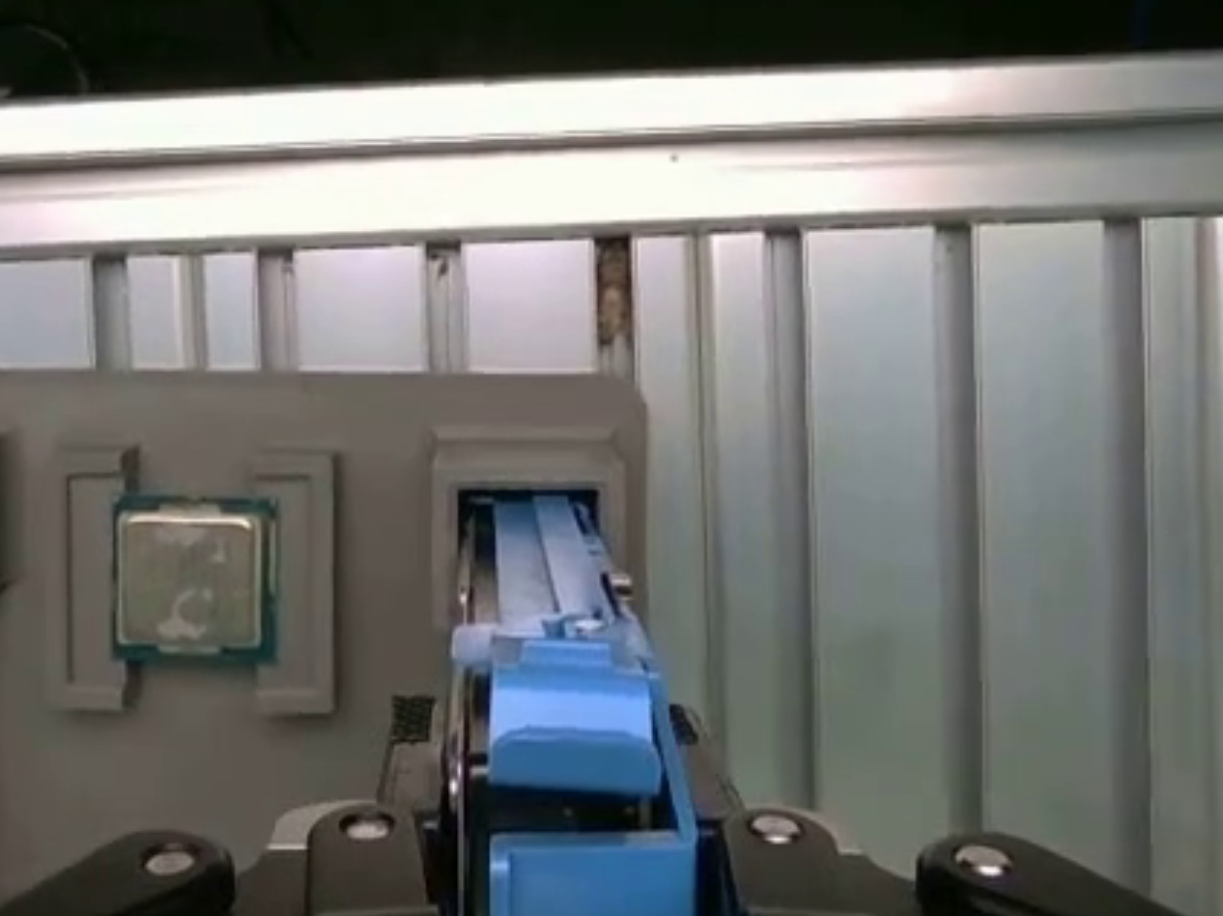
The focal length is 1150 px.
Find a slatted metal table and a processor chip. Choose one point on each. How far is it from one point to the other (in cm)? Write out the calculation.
Slatted metal table: at (949, 465), depth ≈ 27.0 cm
Processor chip: at (189, 581), depth ≈ 25.4 cm
Gap across the image ≈ 17.7 cm
Depth gap = 27.0 − 25.4 = 1.6 cm
Total distance = √(gap across the image² + depth gap²) = √(17.7² + 1.6²) = 17.8 cm
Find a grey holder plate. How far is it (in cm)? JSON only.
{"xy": [343, 418], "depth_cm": 26.5}
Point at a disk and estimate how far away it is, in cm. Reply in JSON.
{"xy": [572, 737], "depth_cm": 11.7}
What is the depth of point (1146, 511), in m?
0.270
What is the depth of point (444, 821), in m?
0.116
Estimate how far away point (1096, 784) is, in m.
0.272
